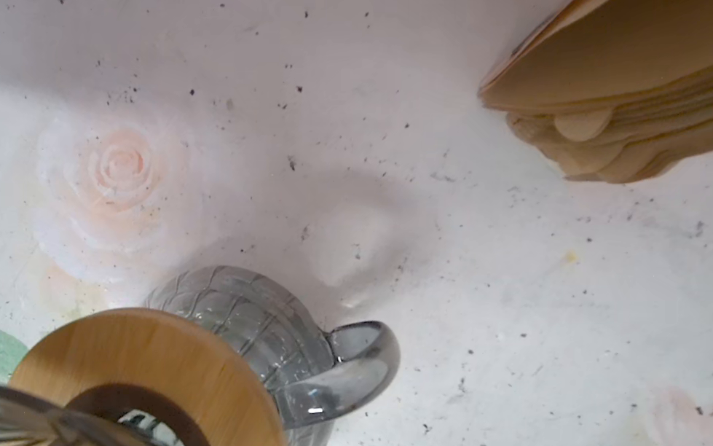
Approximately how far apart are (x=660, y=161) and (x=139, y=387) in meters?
0.18

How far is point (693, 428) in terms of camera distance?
24.2cm

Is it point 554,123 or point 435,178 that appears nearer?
point 554,123

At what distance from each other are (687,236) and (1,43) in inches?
13.05

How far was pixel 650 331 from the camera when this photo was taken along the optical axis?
0.24 meters

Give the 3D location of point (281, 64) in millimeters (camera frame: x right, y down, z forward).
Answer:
(-37, -67, 241)

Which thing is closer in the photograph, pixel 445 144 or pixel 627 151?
pixel 627 151

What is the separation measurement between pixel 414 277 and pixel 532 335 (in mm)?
58

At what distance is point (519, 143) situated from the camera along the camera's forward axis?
24.1 cm

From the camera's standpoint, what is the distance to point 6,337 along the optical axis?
0.793 ft

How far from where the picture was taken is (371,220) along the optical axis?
0.791 ft

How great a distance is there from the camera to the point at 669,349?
242 millimetres

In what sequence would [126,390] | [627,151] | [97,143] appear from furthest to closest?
[97,143] → [627,151] → [126,390]

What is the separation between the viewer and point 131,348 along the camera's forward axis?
0.432ft

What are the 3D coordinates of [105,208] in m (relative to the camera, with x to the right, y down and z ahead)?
(-0.131, -0.008, 0.241)

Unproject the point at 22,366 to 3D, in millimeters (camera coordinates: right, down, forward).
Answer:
(-105, 41, 132)

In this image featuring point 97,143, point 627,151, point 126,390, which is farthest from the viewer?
point 97,143

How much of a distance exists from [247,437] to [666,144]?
0.533 ft

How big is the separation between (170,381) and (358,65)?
0.16 m

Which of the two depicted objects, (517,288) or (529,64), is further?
(517,288)

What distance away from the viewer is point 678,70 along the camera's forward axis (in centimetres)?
18.3

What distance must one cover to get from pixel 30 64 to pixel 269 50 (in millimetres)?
126

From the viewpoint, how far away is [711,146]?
7.36 inches
